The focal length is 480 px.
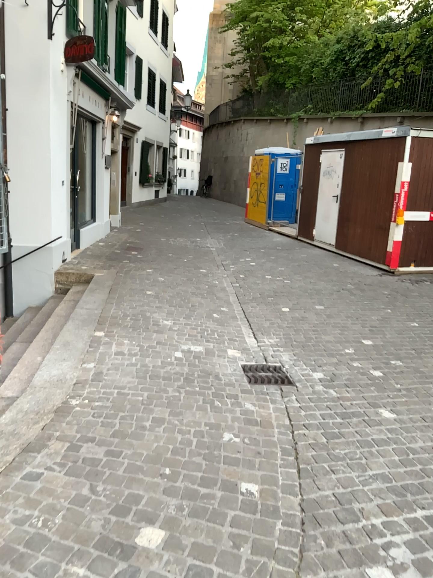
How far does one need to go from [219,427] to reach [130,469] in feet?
2.34

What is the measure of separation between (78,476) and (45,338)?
2.24m

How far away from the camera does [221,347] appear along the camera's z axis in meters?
4.54

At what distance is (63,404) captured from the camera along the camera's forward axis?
10.2 feet

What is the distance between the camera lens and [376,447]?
9.70ft

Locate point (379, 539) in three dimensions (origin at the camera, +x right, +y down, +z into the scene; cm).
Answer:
(73, 114, 218)

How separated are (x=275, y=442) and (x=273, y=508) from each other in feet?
2.01

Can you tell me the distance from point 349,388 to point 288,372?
1.73 feet

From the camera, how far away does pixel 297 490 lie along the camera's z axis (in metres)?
2.51

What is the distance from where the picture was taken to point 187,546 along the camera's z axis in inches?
80.8

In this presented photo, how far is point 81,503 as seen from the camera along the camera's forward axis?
2.24 m

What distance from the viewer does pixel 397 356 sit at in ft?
14.9

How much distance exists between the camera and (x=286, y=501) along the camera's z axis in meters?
2.41

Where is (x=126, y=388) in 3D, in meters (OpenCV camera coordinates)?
(-0.65, 0.72, 3.43)

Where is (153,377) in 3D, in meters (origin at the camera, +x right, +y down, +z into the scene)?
(-0.49, 0.68, 3.69)

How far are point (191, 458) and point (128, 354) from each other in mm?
1569

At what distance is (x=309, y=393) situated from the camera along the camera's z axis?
12.1 feet
